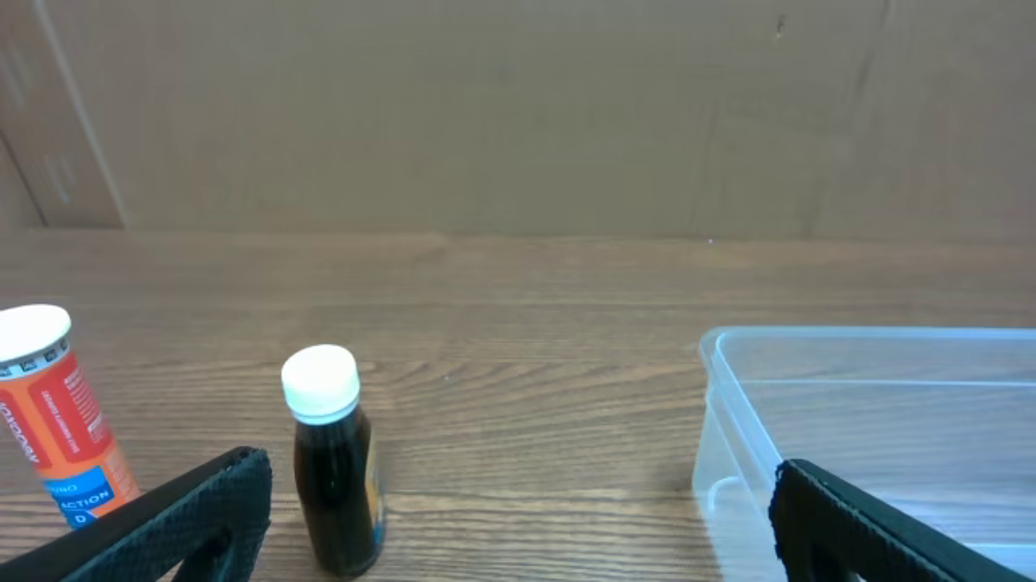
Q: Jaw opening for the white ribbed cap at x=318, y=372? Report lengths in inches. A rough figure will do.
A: 1 inch
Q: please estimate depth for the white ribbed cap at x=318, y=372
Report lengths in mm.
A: 215 millimetres
